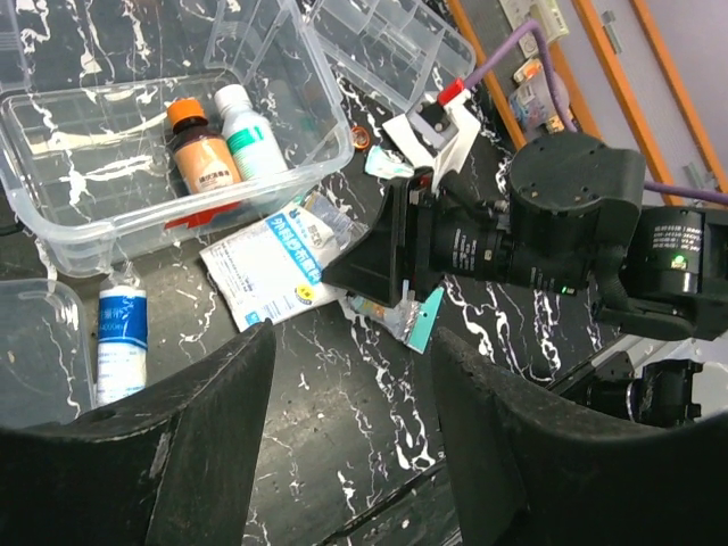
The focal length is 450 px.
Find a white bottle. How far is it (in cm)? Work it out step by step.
Pixel: (256, 152)
Endpoints: (226, 141), (268, 122)
Size in pixels = sqrt((268 - 226)^2 + (141 - 122)^2) = 46 px
Actual size ≈ 3.9 cm
Depth = focal length * actual size / size in pixels = 450 * 3.9 / 46 = 38.2 cm
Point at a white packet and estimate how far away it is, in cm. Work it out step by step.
Pixel: (266, 266)
Endpoints: (224, 296), (336, 239)
Size in pixels = sqrt((336 - 224)^2 + (296 - 239)^2) = 126 px
Actual size ≈ 10.9 cm
Depth = focal length * actual size / size in pixels = 450 * 10.9 / 126 = 38.9 cm
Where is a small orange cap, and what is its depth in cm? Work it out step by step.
Pixel: (185, 108)
Endpoints: (167, 114), (202, 107)
Size in pixels = sqrt((202 - 167)^2 + (114 - 107)^2) = 36 px
Actual size ≈ 2.8 cm
Depth = focal length * actual size / size in pixels = 450 * 2.8 / 36 = 35.0 cm
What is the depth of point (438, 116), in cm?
31.5
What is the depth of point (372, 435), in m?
0.42
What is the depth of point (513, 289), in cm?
55.5
